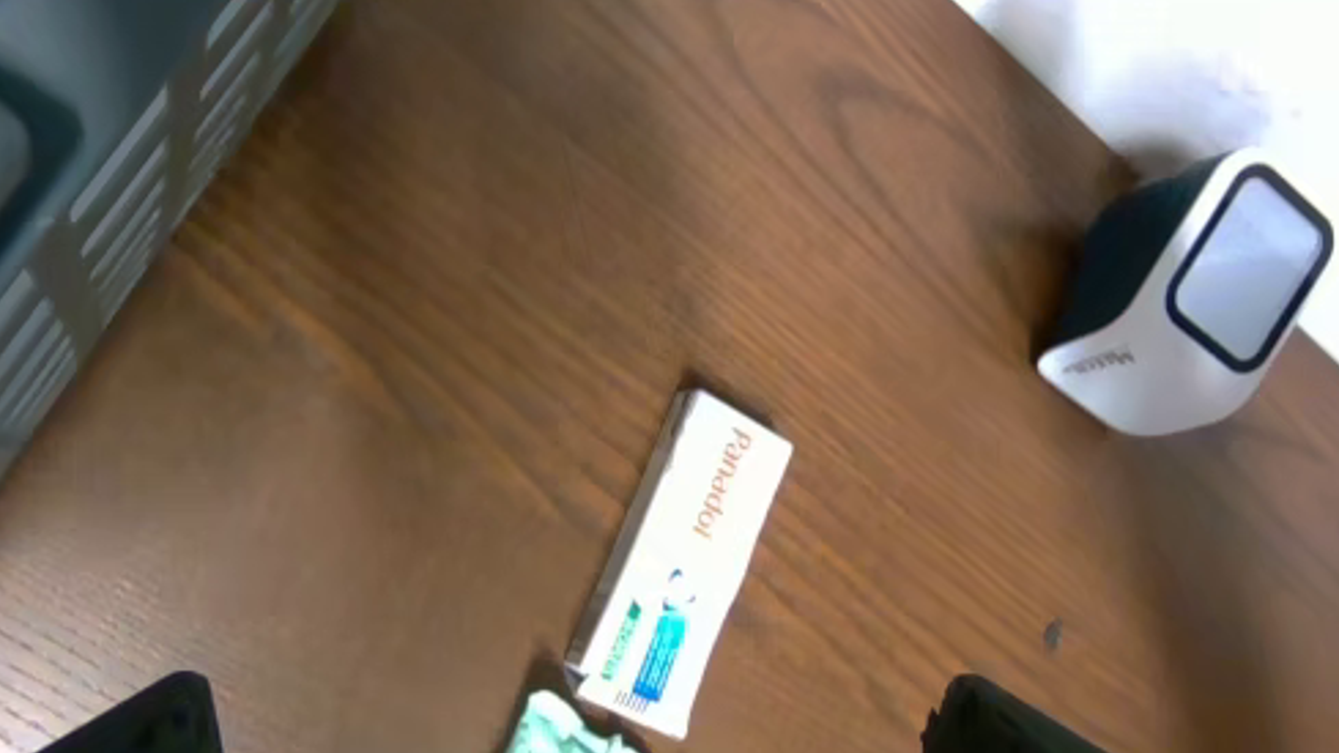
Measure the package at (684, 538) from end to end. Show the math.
Physical size: about 12.8 cm
Endpoints: (619, 713), (734, 408)
Size in pixels = sqrt((734 - 619)^2 + (713 - 408)^2) = 326 px
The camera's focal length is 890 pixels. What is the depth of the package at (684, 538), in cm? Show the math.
Distance = focal length * physical size / size in pixels = 890 * 12.8 / 326 = 34.9 cm
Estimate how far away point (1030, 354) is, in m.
0.465
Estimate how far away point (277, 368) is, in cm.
32.5
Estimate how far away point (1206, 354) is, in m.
0.420
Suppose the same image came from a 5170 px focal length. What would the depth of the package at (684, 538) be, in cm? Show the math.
Distance = focal length * physical size / size in pixels = 5170 * 12.8 / 326 = 203.0 cm
